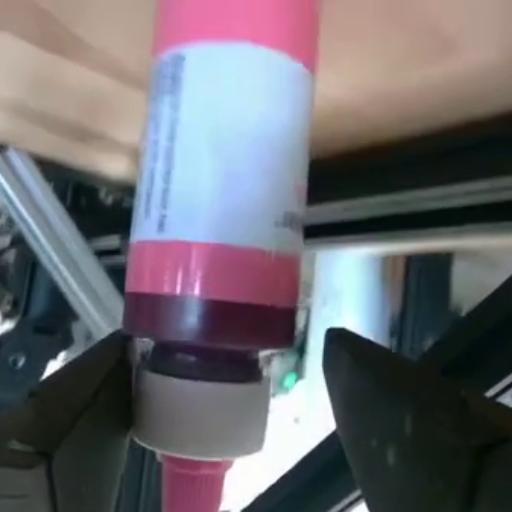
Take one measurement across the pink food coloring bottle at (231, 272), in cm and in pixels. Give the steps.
Actual size: about 3.1 cm
Edges: (126, 265), (300, 277)
Size in pixels = sqrt((300 - 126)^2 + (277 - 265)^2) = 174 px
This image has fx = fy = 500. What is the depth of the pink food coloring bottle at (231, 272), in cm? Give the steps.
Depth = focal length * actual size / size in pixels = 500 * 3.1 / 174 = 8.9 cm
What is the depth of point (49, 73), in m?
0.151
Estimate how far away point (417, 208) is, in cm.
17.9
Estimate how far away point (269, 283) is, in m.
0.083
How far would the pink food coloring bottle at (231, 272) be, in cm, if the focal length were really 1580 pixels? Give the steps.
Depth = focal length * actual size / size in pixels = 1580 * 3.1 / 174 = 28.1 cm
